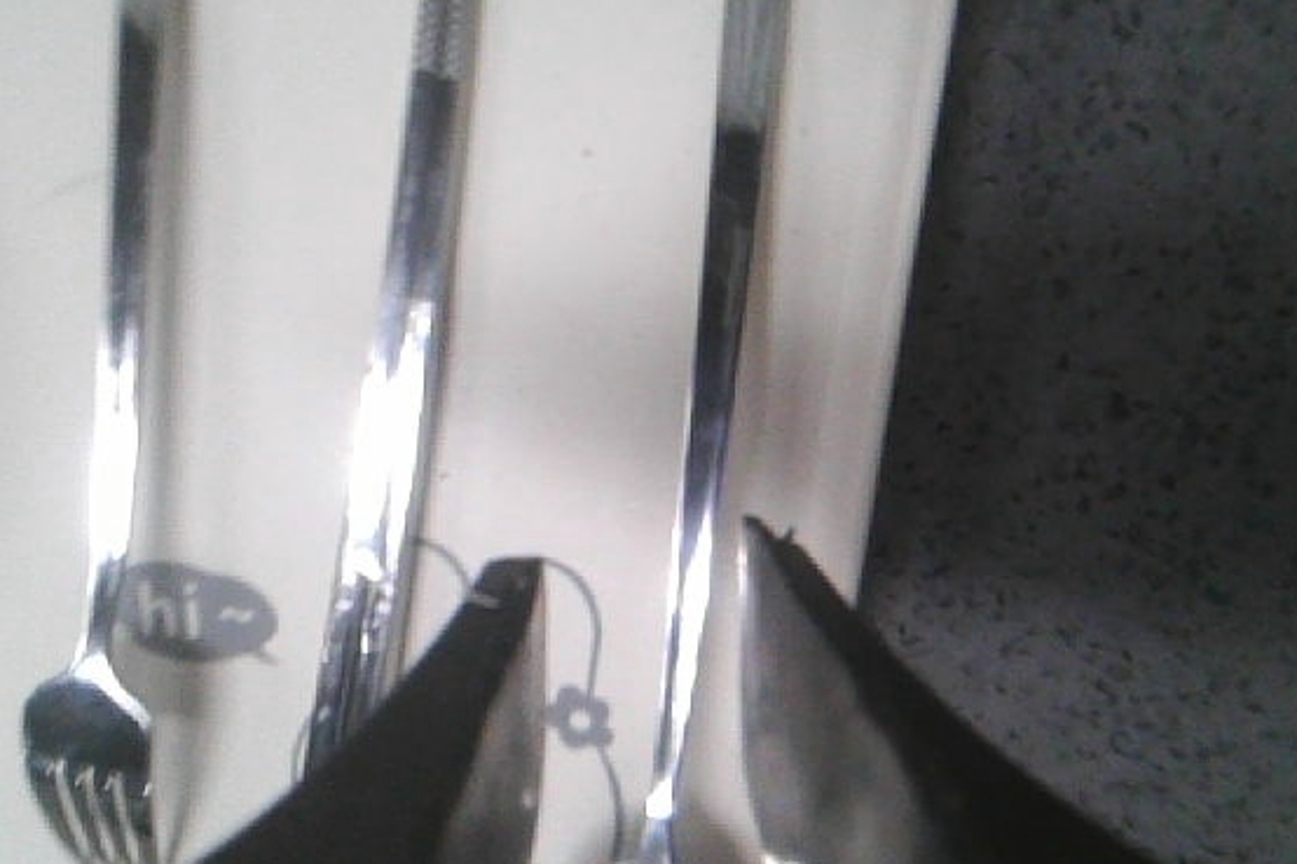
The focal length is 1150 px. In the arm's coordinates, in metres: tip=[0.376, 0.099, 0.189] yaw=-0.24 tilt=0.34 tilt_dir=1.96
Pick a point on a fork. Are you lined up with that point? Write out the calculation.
Fork: at (85, 727)
Where the gripper would land: (743, 483)
Offset right in the picture ≈ -0.114 m
Offset up in the picture ≈ -0.042 m
Picture right, in the arm's axes = (cos(yaw), sin(yaw)) = (cos(-0.24), sin(-0.24)) = (0.971, -0.238)
Picture up, in the arm's axes = (-sin(yaw), cos(yaw)) = (0.238, 0.971)
Move = offset right × picture right + offset up × picture up = -0.114 × (0.971, -0.238) + (-0.042) × (0.238, 0.971) = (-0.121, -0.014) m
Target = tip + move = (0.376, 0.099) + (-0.121, -0.014) = (0.255, 0.085) m
Length of the move = √((-0.121)² + (-0.014)²) = 0.122 m
Lined up (within 0.02 m)? 0.122 ≥ 0.02, so no
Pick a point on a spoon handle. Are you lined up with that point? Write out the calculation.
Spoon handle: at (757, 5)
Where the gripper would land: (743, 483)
Offset right in the picture ≈ 0.004 m
Offset up in the picture ≈ 0.074 m
Picture right, in the arm's axes = (cos(yaw), sin(yaw)) = (cos(-0.24), sin(-0.24)) = (0.971, -0.238)
Picture up, in the arm's axes = (-sin(yaw), cos(yaw)) = (0.238, 0.971)
Move = offset right × picture right + offset up × picture up = 0.004 × (0.971, -0.238) + 0.074 × (0.238, 0.971) = (0.021, 0.071) m
Target = tip + move = (0.376, 0.099) + (0.021, 0.071) = (0.397, 0.170) m
Length of the move = √(0.021² + 0.071²) = 0.074 m
Lined up (within 0.02 m)? 0.074 ≥ 0.02, so no
